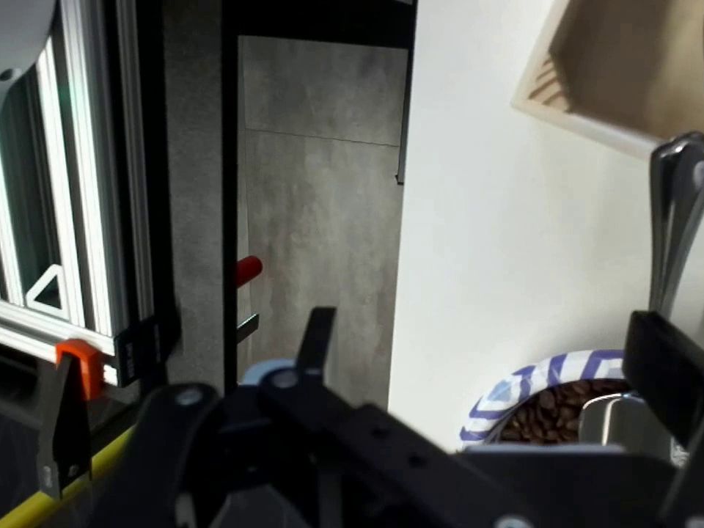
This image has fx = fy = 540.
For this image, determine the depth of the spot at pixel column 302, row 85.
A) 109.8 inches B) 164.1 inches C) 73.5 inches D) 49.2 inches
D) 49.2 inches

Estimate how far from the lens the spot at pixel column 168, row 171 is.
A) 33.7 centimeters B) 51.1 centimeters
A) 33.7 centimeters

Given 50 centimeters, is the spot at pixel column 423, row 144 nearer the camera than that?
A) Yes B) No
A) Yes

